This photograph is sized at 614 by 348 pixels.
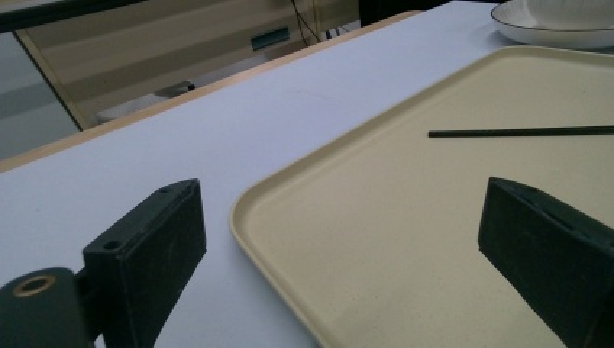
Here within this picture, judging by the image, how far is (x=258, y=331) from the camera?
152 millimetres

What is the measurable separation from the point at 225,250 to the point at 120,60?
1.26m

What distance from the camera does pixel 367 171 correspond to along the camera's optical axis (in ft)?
0.76

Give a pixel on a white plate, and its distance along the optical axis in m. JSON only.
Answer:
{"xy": [551, 34], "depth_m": 0.329}

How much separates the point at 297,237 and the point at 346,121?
0.14m

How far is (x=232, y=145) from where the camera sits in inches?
11.50

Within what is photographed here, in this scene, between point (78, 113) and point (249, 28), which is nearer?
point (78, 113)

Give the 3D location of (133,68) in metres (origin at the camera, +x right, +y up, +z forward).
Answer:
(-0.671, 0.408, 1.208)

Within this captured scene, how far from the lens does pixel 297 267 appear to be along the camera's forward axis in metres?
0.18

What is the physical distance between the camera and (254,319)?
0.515 ft

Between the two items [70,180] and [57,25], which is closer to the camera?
[70,180]

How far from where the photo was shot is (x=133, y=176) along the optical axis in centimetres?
27.7

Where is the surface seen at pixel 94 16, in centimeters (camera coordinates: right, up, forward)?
(-73.0, 54.1, 107.0)

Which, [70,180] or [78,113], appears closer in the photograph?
[70,180]

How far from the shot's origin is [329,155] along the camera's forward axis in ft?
0.82

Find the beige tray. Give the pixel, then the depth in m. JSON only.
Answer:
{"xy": [404, 239], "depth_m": 0.180}

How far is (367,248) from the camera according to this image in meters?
0.18

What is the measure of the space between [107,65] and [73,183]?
110.1cm

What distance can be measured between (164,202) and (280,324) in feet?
0.34
